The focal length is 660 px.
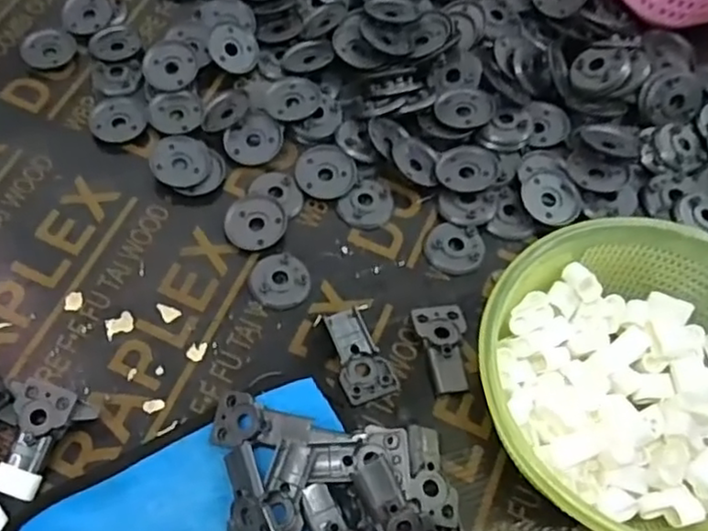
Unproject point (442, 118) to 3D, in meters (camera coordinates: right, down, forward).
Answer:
(0.061, -0.105, 0.517)

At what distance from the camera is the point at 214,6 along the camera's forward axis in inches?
21.66

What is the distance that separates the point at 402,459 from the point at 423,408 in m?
0.051

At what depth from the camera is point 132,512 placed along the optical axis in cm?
34.0

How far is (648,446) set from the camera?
390mm

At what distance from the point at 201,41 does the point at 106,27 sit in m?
0.084

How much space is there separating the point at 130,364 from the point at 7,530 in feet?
0.395

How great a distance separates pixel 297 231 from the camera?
46.6cm

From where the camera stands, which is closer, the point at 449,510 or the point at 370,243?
the point at 449,510

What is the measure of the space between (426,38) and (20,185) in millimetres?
330

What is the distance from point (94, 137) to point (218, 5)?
0.155 metres

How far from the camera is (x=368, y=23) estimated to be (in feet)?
1.793

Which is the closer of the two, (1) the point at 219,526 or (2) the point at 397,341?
(1) the point at 219,526

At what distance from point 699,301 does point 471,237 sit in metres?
0.142

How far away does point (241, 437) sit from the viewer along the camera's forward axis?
36.9 cm

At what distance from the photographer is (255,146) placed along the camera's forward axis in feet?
1.621

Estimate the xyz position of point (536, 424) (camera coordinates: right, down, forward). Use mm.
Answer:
(102, 93, 386)

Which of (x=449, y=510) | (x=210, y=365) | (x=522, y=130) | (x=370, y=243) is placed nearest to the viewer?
(x=449, y=510)

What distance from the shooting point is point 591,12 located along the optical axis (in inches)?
23.39

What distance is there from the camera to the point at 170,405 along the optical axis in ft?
1.270

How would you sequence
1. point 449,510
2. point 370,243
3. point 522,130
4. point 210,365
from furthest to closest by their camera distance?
point 522,130, point 370,243, point 210,365, point 449,510

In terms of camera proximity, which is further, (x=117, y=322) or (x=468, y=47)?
(x=468, y=47)

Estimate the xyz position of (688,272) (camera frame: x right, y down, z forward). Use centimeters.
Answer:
(19.8, 0.8, 43.2)
